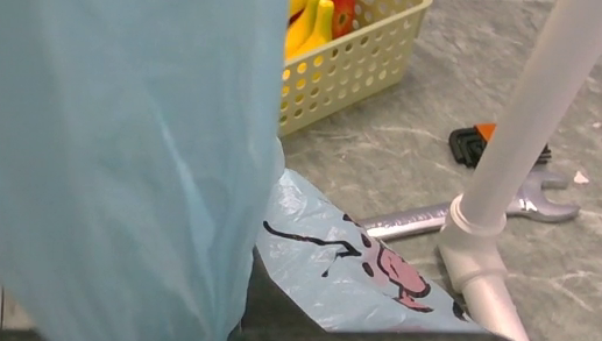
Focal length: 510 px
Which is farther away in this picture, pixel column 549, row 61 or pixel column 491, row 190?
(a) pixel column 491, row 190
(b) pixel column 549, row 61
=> a
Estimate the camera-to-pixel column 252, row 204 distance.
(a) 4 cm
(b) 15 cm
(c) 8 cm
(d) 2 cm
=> c
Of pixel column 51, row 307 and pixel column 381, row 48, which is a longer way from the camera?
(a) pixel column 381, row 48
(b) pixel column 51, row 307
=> a
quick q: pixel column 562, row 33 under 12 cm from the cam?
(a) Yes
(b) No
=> b
